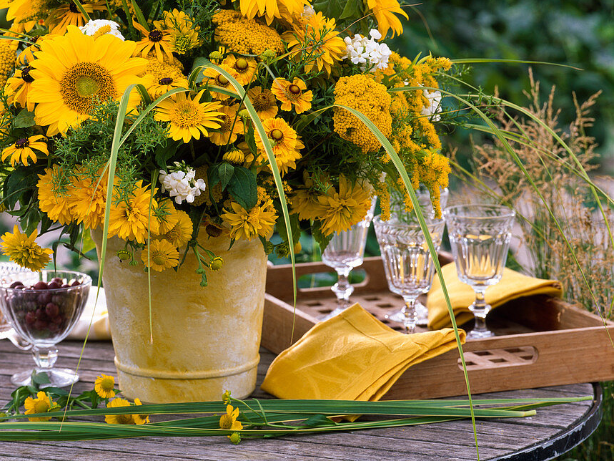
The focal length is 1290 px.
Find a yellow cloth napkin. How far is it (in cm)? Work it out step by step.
Position in the image: (349, 358)
Edges: (265, 377), (463, 333)
Apparent size = √((463 − 265)² + (377 − 333)²) = 203 px
Actual size ≈ 21.8 cm
Depth = focal length × actual size ÷ apparent size = 1290 × 21.8 ÷ 203 = 138.5 cm
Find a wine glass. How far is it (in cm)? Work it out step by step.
Position in the image: (409, 214)
Edges: (402, 323), (420, 185)
Apparent size = √((420 − 402)² + (323 − 185)²) = 139 px
Actual size ≈ 16.7 cm
Depth = focal length × actual size ÷ apparent size = 1290 × 16.7 ÷ 139 = 155.0 cm
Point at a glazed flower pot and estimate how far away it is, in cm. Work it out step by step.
Position in the image: (187, 324)
Edges: (115, 352), (264, 293)
Apparent size = √((264 − 115)² + (352 − 293)²) = 160 px
Actual size ≈ 16.9 cm
Depth = focal length × actual size ÷ apparent size = 1290 × 16.9 ÷ 160 = 136.3 cm
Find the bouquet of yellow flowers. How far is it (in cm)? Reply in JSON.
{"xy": [181, 75], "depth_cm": 127.5}
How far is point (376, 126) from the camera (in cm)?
123.1
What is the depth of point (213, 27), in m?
1.306
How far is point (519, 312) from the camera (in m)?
1.629
